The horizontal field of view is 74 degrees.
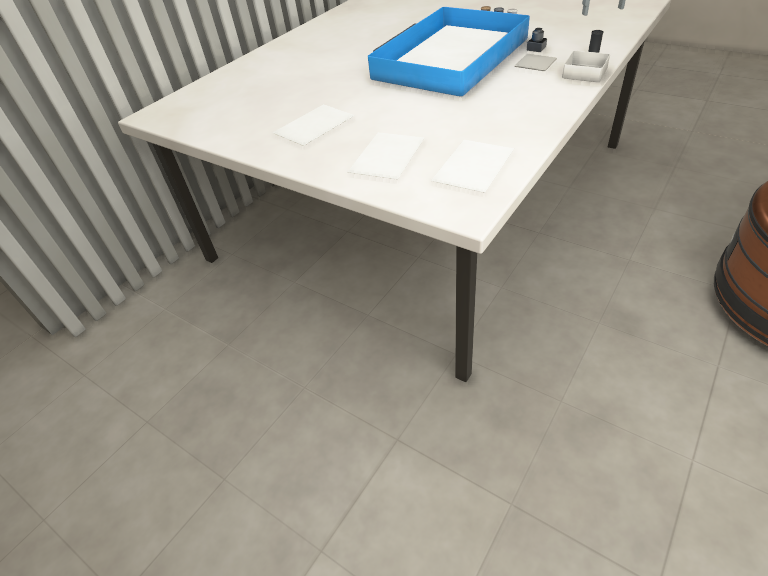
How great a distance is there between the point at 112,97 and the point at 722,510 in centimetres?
243.7

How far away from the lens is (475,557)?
1.390 m

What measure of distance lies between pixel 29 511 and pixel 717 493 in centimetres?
208.7

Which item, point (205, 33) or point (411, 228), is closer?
point (411, 228)

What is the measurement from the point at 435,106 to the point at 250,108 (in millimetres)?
682

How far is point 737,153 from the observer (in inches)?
102.74

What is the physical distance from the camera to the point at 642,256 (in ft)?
7.048

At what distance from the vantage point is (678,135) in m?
2.781

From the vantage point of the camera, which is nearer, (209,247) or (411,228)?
(411,228)

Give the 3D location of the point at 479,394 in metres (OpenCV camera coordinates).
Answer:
(0.330, 0.368, 1.750)

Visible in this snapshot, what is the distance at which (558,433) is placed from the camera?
1622mm

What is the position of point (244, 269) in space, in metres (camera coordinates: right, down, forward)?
(-0.643, -0.085, 2.333)

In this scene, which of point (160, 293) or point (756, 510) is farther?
point (160, 293)

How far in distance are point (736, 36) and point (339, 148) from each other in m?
3.320

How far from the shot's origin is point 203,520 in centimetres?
153.2

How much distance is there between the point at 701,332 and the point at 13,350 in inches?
106.88

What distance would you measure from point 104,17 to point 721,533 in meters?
2.541

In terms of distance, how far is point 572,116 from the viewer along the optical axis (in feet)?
5.254

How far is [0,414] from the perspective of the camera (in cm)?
188.3

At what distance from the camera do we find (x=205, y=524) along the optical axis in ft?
4.998

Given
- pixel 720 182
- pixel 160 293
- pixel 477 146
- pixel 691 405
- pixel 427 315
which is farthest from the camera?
pixel 720 182

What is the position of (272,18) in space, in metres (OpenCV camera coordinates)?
(-0.559, -1.352, 2.540)

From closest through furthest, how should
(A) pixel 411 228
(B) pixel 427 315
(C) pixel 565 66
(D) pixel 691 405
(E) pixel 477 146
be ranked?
(A) pixel 411 228 < (E) pixel 477 146 < (D) pixel 691 405 < (C) pixel 565 66 < (B) pixel 427 315
